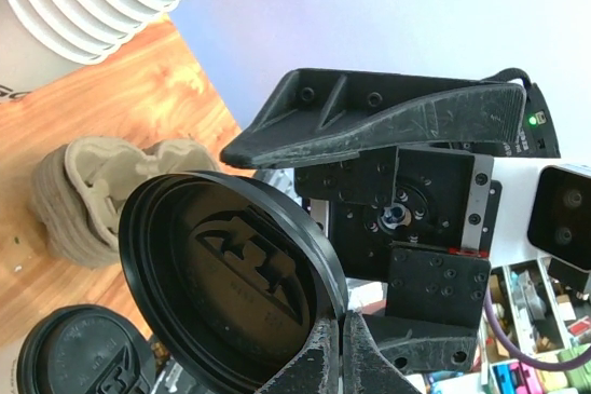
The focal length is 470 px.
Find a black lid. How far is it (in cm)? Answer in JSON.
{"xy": [84, 365], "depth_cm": 29.2}
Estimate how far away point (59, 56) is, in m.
0.364
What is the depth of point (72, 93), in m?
0.499
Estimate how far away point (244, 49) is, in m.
0.760
